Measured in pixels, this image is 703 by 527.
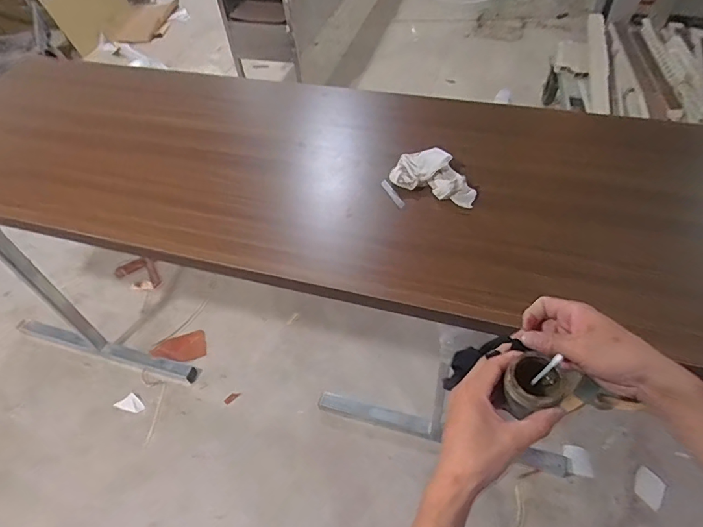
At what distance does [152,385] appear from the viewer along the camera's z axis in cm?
167.8

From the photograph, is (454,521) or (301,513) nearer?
(454,521)

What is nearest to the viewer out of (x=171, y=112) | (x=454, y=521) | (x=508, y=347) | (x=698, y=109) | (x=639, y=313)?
(x=454, y=521)

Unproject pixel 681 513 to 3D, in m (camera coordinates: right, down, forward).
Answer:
(0.990, 0.749, 1.330)

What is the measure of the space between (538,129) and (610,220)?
315 millimetres

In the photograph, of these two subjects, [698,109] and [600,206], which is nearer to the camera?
[600,206]

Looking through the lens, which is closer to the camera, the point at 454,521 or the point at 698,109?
the point at 454,521

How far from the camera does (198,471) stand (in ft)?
4.862

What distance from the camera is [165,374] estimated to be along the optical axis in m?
1.696

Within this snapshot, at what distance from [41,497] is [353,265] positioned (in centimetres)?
137.6

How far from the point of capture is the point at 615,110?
2129 mm

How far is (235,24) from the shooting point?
2.271 metres

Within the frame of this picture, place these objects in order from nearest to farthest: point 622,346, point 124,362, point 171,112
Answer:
point 622,346 < point 171,112 < point 124,362

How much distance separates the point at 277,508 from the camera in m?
1.361

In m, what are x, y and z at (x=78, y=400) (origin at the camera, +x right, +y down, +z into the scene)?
(-1.000, 0.500, 1.653)

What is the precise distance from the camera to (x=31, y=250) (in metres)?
2.073

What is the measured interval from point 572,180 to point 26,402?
194.9 centimetres

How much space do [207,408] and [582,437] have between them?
1310 millimetres

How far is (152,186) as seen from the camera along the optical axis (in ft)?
3.598

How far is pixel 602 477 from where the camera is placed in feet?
4.658

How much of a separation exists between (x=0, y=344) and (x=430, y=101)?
1914mm

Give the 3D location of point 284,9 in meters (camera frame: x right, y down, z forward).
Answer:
(-0.308, -1.172, 2.071)

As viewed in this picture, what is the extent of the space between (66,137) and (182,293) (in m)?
0.838
